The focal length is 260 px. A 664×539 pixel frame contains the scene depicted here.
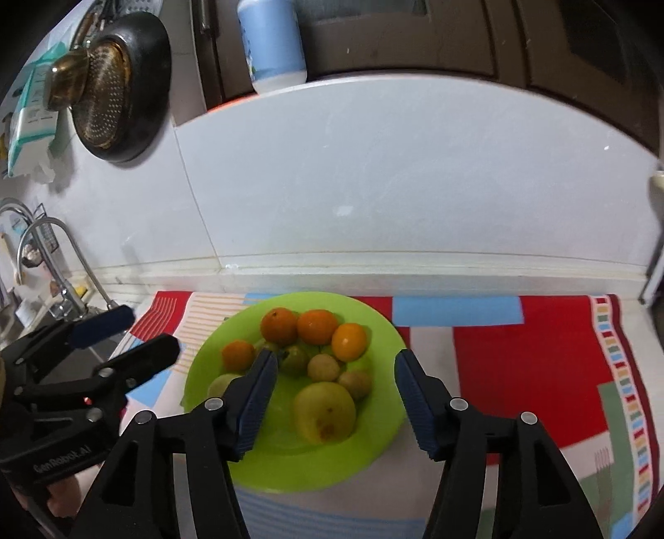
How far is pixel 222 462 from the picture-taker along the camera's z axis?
0.169ft

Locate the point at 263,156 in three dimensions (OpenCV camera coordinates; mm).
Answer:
(-74, -132, 232)

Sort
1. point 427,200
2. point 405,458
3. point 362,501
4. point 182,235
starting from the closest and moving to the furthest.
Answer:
point 362,501, point 405,458, point 427,200, point 182,235

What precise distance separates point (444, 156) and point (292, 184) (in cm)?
15.5

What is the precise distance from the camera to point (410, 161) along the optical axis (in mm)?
213

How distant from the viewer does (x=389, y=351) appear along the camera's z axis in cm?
23.0

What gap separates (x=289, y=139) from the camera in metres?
0.218

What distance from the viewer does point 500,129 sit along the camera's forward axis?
0.169 m

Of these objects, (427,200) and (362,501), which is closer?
(362,501)

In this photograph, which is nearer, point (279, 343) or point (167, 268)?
point (279, 343)

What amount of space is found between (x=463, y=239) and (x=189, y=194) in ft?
1.094

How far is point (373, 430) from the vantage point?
17.3 cm

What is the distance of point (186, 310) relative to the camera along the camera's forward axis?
1.091 ft

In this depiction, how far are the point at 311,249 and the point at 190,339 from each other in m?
0.199

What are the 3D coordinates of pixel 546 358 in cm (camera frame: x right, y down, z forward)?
(22.4, 7.8, 19.4)

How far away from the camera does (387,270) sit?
0.284 meters

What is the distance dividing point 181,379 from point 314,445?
0.585 feet

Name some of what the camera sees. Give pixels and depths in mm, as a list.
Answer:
- patterned mat [539,365]: 192 mm
- large yellow-green fruit [325,411]: 158 mm
